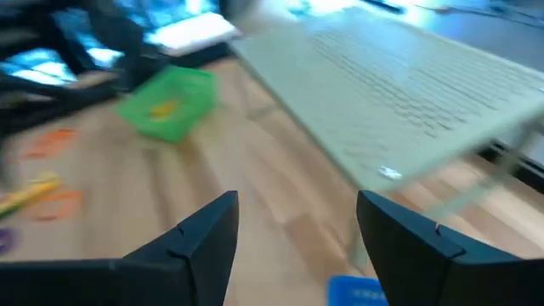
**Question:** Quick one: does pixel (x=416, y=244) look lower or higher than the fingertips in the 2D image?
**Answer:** lower

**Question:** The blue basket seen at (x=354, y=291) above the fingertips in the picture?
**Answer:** no

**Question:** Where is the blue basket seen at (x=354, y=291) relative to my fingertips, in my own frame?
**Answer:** right by 52mm; down by 130mm; forward by 74mm

